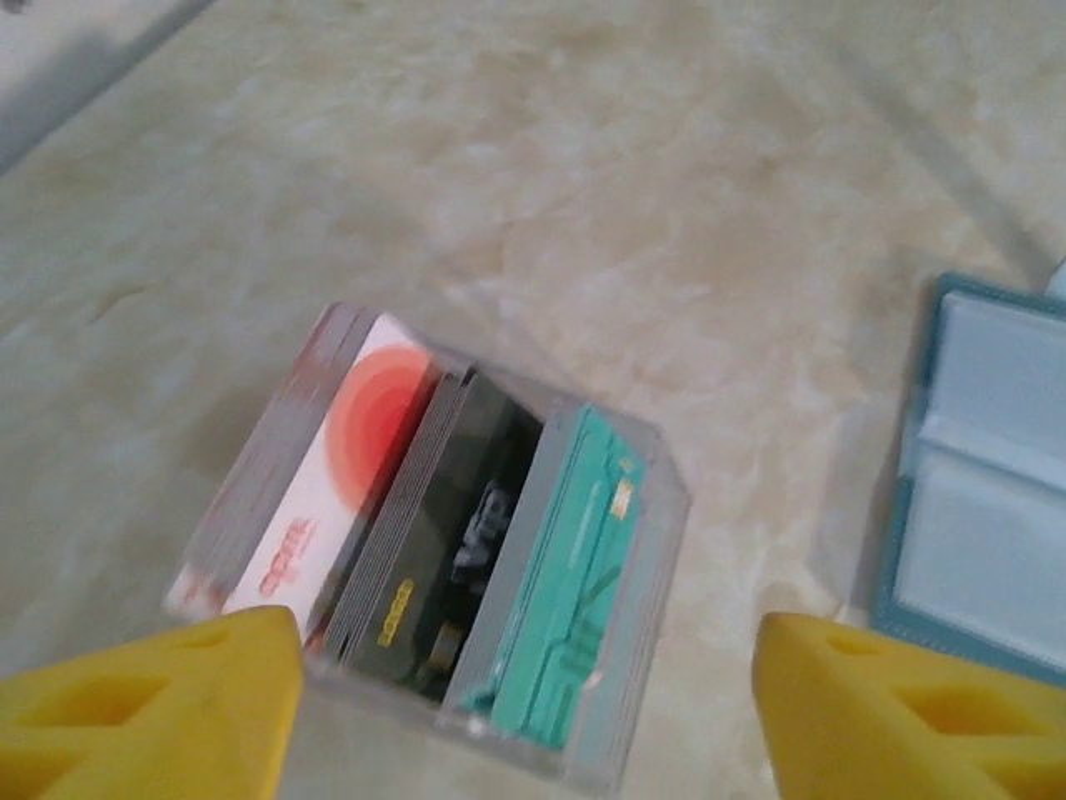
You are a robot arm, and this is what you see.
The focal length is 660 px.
**Give me the range from the camera to the whitish-red card at <325, 484>.**
6.7 in

**What's the end-to-end length of the teal-green card at <575, 575>?**
3.5 in

**Can you tell how far the teal-green card at <575, 575> is from the camera?**
7.3 in

